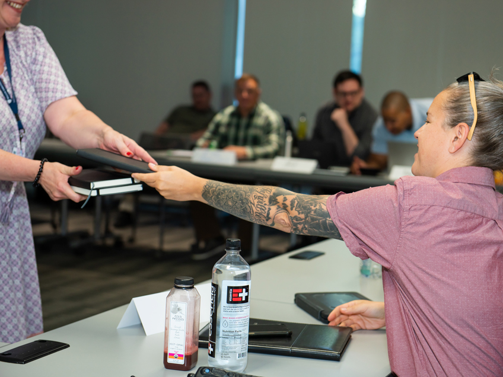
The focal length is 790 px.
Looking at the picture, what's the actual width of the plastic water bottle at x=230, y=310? roughly 8 centimeters
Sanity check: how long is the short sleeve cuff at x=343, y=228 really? roughly 15 centimeters
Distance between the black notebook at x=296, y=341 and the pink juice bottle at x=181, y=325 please roughly 30 centimeters
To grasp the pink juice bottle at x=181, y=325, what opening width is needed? roughly 6 centimeters
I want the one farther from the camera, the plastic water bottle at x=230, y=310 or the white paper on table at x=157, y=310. the white paper on table
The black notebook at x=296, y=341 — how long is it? roughly 33 centimeters
